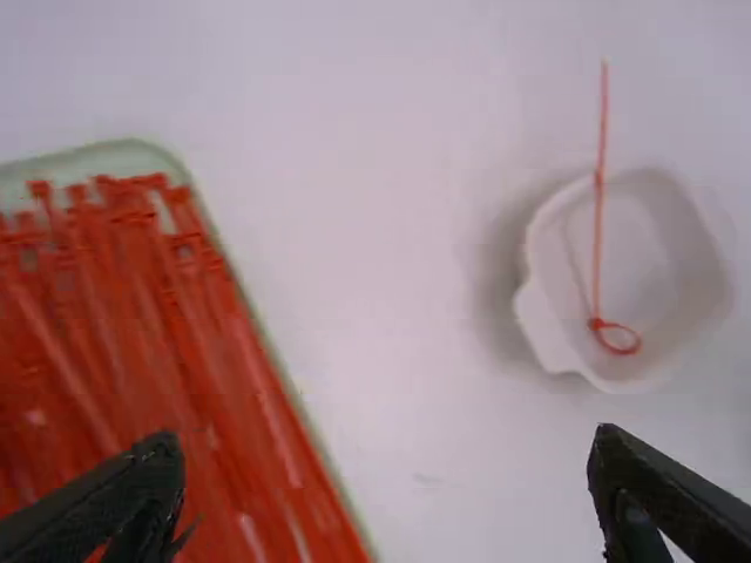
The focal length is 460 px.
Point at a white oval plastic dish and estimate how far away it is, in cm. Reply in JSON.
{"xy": [669, 290], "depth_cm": 38.8}
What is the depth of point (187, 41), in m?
0.281
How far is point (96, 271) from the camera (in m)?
0.226
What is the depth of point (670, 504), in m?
0.069
